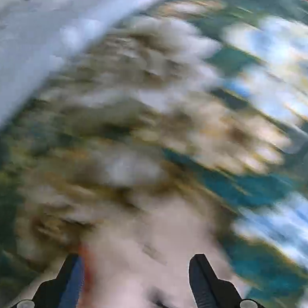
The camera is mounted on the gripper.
Input: i need the depth for the spot at (x=137, y=189)
Output: 23.0 centimetres.
Input: i need the depth for the floral green bedspread located at (x=275, y=130)
Output: 21.9 centimetres.
Input: i need the depth for the spot at (x=153, y=5)
Output: 41.0 centimetres.
Input: i need the depth for the spot at (x=115, y=152)
Output: 26.1 centimetres.
Input: i need the depth for the spot at (x=299, y=281)
Output: 14.6 centimetres.
Input: i need the depth for the spot at (x=80, y=121)
Output: 30.3 centimetres.
Input: For this image, determine the depth of the spot at (x=60, y=172).
Output: 27.0 centimetres.
